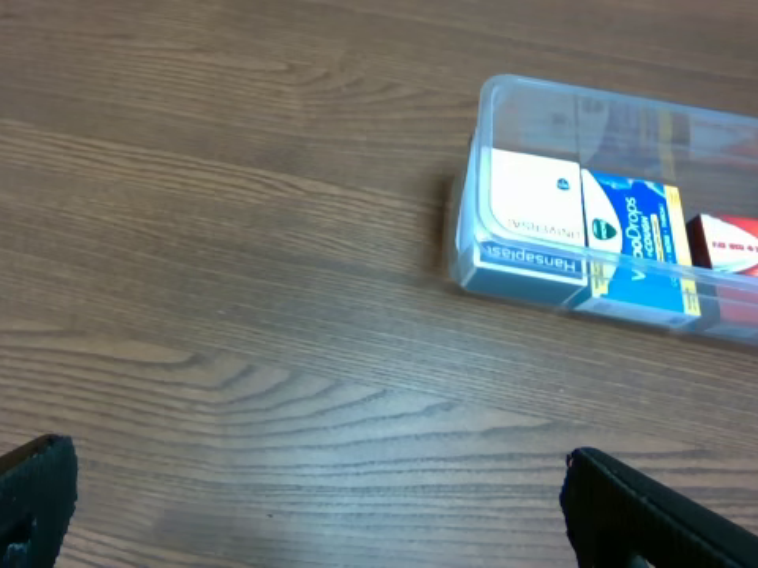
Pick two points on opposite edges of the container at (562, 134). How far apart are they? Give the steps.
True span ≈ 15.2 cm
Opposite edges: (627, 319), (666, 103)
Span in pixels = √((666 − 627)² + (319 − 103)²) = 219 px
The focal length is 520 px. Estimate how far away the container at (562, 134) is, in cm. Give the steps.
Depth = focal length × true span / span in pixels = 520 × 15.2 / 219 = 36.1 cm
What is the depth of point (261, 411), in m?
0.344
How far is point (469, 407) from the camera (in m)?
0.356
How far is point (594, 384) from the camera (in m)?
0.370
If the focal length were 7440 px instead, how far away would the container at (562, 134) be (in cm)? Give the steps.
Depth = focal length × true span / span in pixels = 7440 × 15.2 / 219 = 516.4 cm
